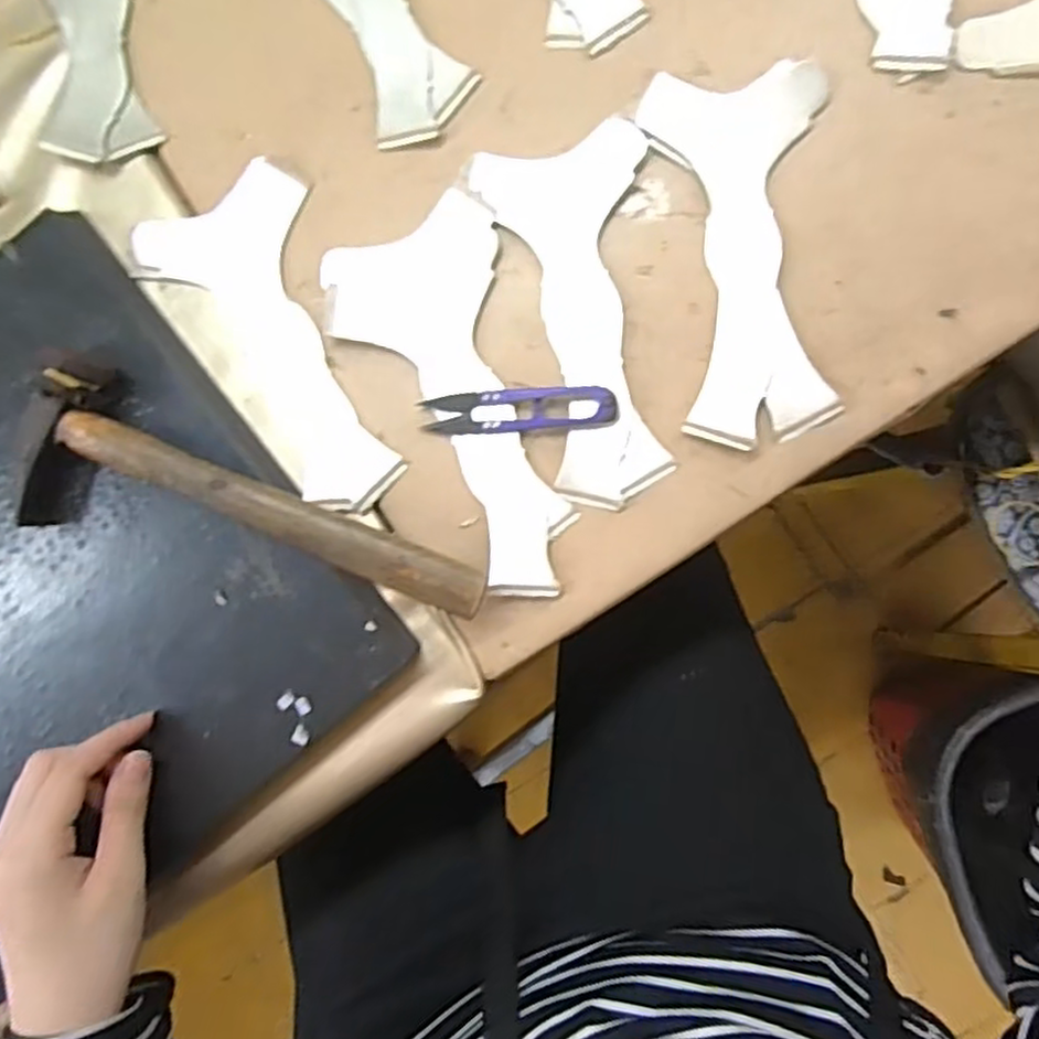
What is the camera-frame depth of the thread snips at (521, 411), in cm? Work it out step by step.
Edge pixels: (424, 412), (619, 403)
Actual size across the line of sight ~ 10.1 cm
Size in pixels = sqrt((619 - 424)**2 + (412 - 403)**2) = 195 px
Focal length ~ 790 px
Distance from the camera = focal length * actual size / size in pixels = 790 * 10.1 / 195 = 40.9 cm
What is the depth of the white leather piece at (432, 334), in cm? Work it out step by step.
Edge pixels: (445, 194), (553, 599)
Actual size across the line of sight ~ 21.9 cm
Size in pixels = sqrt((553 - 445)**2 + (599 - 194)**2) = 419 px
Distance from the camera = focal length * actual size / size in pixels = 790 * 21.9 / 419 = 41.3 cm
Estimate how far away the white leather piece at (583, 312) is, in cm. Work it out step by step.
Edge pixels: (522, 159), (618, 510)
Actual size across the line of sight ~ 18.8 cm
Size in pixels = sqrt((618 - 522)**2 + (510 - 159)**2) = 364 px
Distance from the camera = focal length * actual size / size in pixels = 790 * 18.8 / 364 = 40.8 cm
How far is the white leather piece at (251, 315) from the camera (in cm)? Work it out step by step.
Edge pixels: (152, 220), (366, 511)
Actual size across the line of sight ~ 19.4 cm
Size in pixels = sqrt((366 - 152)**2 + (511 - 220)**2) = 361 px
Distance from the camera = focal length * actual size / size in pixels = 790 * 19.4 / 361 = 42.5 cm
